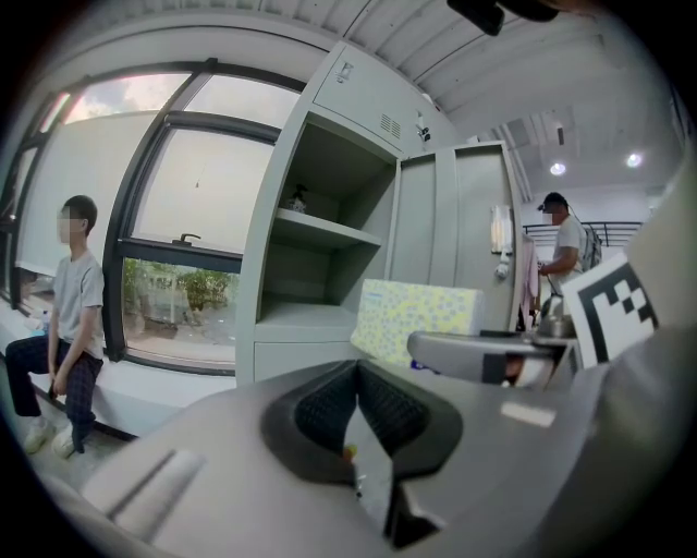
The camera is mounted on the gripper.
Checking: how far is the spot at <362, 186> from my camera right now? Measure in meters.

Looks like 0.531m.

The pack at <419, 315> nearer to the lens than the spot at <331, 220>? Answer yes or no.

Yes

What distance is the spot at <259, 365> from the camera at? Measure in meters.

I'd say 0.227m.

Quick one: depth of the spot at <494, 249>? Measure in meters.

Looks like 0.225m.

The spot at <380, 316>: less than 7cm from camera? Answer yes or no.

No

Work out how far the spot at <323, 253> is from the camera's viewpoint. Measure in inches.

It's about 25.9in away.

